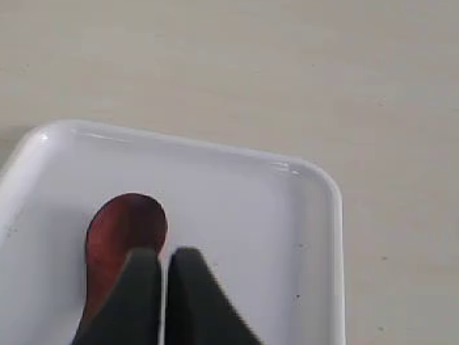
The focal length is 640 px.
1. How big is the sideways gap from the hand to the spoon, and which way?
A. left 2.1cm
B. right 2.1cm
A. left 2.1cm
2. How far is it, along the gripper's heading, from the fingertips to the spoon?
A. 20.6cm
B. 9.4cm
A. 20.6cm
